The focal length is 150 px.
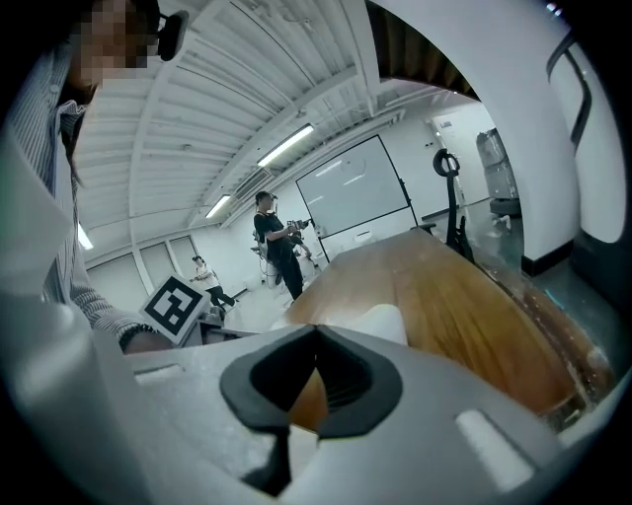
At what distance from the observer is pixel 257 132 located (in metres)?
2.028

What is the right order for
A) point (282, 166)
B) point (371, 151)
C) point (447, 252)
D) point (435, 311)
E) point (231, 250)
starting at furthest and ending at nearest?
point (231, 250), point (282, 166), point (371, 151), point (447, 252), point (435, 311)

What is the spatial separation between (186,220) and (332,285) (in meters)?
5.120

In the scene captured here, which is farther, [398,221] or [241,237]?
[241,237]

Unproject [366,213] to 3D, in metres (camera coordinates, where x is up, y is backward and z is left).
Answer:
(0.450, -1.693, -0.585)

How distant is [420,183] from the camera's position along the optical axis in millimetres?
2687

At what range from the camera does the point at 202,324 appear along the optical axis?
12.3cm

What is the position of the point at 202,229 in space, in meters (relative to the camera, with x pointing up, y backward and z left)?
(0.724, -4.161, 3.757)

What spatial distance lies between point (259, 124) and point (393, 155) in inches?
109.15

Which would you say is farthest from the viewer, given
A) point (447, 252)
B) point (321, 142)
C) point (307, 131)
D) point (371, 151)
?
point (321, 142)

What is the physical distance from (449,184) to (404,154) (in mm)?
2895

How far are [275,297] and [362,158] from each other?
305.3cm

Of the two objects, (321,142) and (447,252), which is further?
(321,142)

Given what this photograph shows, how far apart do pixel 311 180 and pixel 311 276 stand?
235.3 centimetres

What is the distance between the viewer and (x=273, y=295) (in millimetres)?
3381

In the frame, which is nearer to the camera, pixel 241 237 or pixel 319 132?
pixel 319 132

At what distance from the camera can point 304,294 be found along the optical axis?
623 millimetres

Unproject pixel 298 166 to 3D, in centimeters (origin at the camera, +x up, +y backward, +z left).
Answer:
(201.3, -322.2, 44.4)

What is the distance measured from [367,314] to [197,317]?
0.246m

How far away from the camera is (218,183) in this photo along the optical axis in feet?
8.707

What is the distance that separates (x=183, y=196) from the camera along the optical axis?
2.574 m

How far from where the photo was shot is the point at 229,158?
7.749ft

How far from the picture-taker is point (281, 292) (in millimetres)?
3320
